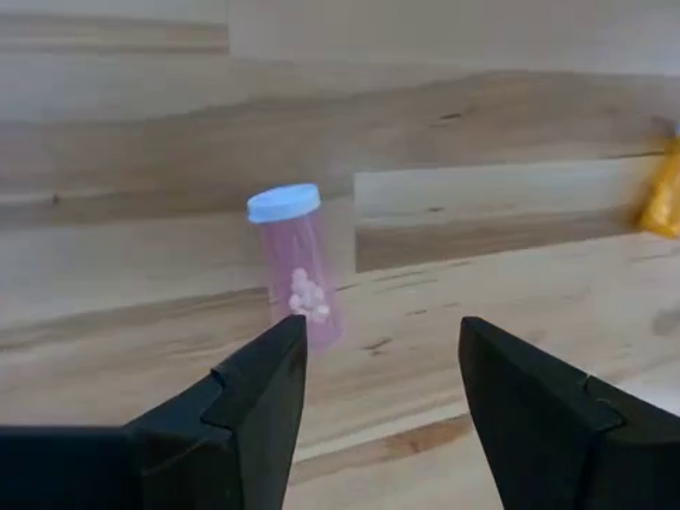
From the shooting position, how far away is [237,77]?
17.3 cm

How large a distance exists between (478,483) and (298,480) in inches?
4.45

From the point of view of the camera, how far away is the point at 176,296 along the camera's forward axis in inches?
7.17

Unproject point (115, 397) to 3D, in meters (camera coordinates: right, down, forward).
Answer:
(-0.089, 0.056, 0.182)

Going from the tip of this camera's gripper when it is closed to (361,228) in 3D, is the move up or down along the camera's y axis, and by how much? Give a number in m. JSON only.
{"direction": "up", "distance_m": 0.032}

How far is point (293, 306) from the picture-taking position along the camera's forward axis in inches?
7.88

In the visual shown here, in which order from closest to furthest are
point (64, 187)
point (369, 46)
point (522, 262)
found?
1. point (64, 187)
2. point (369, 46)
3. point (522, 262)

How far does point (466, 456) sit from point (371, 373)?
8.7cm

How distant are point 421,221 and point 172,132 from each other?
113 millimetres

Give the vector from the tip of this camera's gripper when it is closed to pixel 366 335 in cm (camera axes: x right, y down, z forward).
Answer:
(0.0, 1.8, 10.7)

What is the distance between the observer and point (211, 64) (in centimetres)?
16.9

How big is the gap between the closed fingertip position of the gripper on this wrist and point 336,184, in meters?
0.100

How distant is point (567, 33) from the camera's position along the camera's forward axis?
0.219 meters

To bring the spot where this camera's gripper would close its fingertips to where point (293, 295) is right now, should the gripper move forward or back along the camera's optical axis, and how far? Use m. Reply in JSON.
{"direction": "forward", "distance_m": 0.090}

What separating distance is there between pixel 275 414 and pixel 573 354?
0.248 meters

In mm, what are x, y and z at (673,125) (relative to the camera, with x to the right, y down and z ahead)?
(192, -74, 257)

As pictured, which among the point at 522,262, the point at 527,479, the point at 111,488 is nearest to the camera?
the point at 111,488

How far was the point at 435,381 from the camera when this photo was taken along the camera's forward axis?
0.237 metres

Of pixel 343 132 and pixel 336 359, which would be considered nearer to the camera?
pixel 343 132

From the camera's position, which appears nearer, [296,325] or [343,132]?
[296,325]

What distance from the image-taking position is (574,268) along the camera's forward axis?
0.254 m

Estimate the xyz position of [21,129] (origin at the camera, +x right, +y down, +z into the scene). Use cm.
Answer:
(-10.5, -4.1, 15.3)

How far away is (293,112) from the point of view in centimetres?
18.2

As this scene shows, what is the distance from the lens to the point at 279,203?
17.9cm

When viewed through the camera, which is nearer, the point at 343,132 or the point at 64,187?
the point at 64,187

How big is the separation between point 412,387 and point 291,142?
0.135 meters

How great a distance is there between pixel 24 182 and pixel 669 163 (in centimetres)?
30.8
